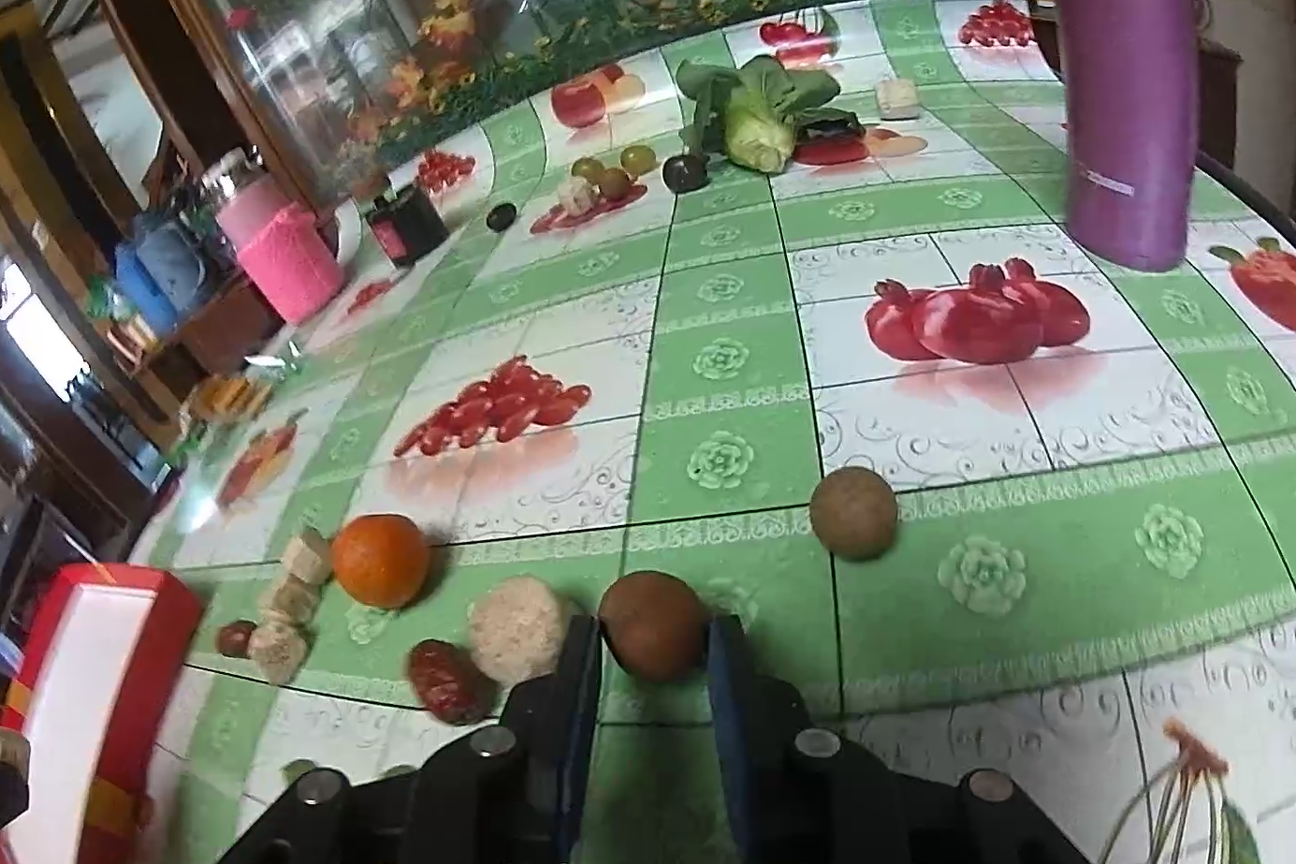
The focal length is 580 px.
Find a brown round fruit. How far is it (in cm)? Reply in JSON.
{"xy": [653, 619], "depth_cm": 11.9}
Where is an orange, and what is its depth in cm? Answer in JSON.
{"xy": [383, 551], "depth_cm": 16.4}
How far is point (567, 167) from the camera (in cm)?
45.4
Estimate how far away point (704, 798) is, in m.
0.112
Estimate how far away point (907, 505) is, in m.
0.142
